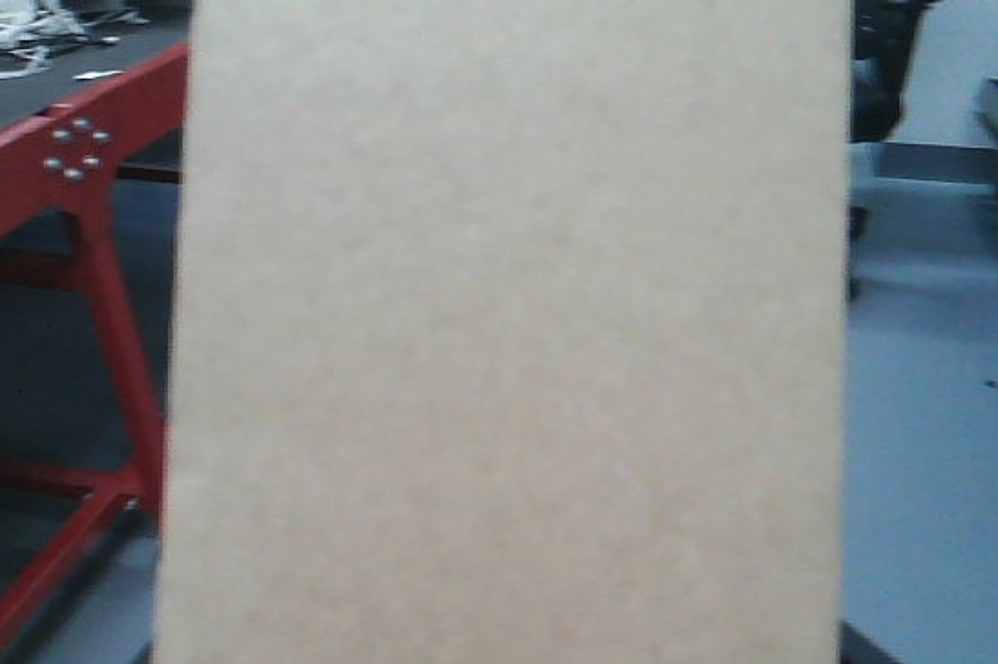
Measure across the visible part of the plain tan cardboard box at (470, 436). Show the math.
Actual size ≈ 5.3 cm
Endpoints: (174, 431), (838, 444)
Apparent size = √((838 - 174)² + (444 - 431)²) = 664 px
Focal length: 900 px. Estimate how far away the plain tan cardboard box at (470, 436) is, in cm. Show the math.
Depth = focal length × actual size / apparent size = 900 × 5.3 / 664 = 7.2 cm
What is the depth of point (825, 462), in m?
0.072
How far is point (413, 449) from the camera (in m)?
0.074
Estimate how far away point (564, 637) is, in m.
0.073
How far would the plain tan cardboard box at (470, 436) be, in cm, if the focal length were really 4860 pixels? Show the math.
Depth = focal length × actual size / apparent size = 4860 × 5.3 / 664 = 38.8 cm
